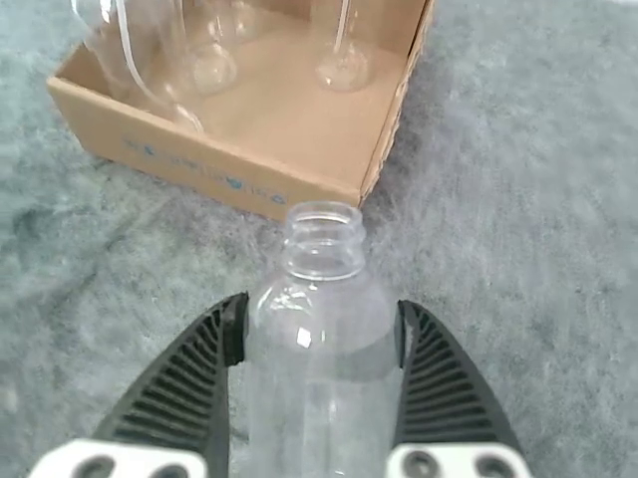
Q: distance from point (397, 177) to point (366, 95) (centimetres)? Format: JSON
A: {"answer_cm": 7.4}
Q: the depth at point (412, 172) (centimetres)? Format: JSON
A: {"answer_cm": 30.5}
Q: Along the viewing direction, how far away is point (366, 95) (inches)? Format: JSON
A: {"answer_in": 13.1}
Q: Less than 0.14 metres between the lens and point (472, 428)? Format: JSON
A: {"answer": true}
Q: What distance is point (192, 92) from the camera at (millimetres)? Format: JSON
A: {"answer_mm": 309}
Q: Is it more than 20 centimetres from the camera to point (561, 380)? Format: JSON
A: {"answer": true}
